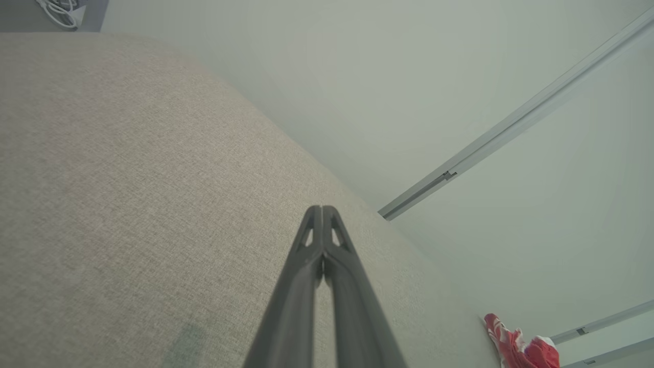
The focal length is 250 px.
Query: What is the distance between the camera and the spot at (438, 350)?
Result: 31 centimetres
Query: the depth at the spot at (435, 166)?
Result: 73 centimetres
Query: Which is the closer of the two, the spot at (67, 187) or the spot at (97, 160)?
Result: The spot at (67, 187)
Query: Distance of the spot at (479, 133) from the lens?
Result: 67 centimetres
